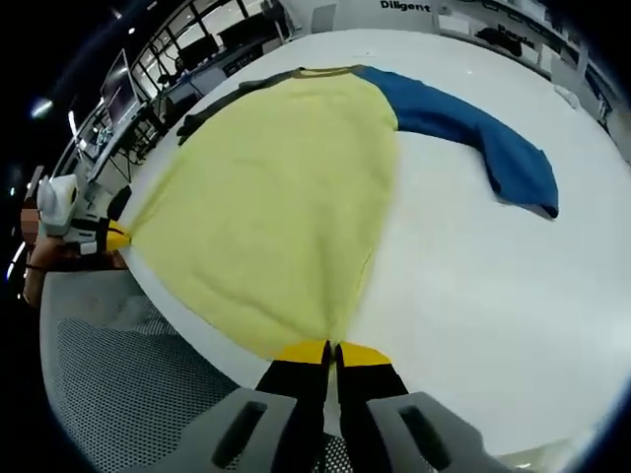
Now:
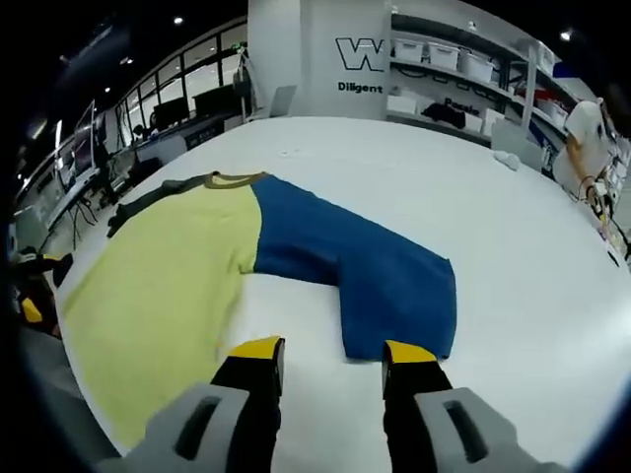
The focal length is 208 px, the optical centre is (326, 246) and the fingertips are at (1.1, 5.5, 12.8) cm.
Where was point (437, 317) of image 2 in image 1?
[547, 181]
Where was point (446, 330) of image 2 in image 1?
[554, 193]
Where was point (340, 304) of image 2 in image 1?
[484, 159]
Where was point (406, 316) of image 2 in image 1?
[530, 176]
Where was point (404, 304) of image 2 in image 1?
[526, 166]
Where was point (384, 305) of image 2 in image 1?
[515, 164]
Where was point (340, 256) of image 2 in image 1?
[477, 124]
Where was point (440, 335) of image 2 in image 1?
[552, 195]
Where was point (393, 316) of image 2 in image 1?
[523, 175]
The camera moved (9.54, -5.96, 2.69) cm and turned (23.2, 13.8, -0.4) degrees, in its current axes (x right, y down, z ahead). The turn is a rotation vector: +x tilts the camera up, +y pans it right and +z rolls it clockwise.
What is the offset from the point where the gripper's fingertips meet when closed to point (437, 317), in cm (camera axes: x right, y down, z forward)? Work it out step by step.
Match in image 1: (547, 181)
Lens distortion: too large to triangulate
Depth ≈ 14.2 cm
Right of the camera ≈ 8.8 cm
Down from the camera ≈ 5.6 cm
From the fingertips = (right, down, depth) - fingertips = (8.8, 5.6, 14.2) - (1.1, 5.5, 12.8) = (7.7, 0.1, 1.4) cm
Between the fingers? no
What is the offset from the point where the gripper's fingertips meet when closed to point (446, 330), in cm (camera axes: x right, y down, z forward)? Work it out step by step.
Match in image 1: (554, 193)
Lens distortion: too large to triangulate
Depth ≈ 13.5 cm
Right of the camera ≈ 9.4 cm
Down from the camera ≈ 6.6 cm
From the fingertips = (right, down, depth) - fingertips = (9.4, 6.6, 13.5) - (1.1, 5.5, 12.8) = (8.3, 1.1, 0.7) cm
Between the fingers? no
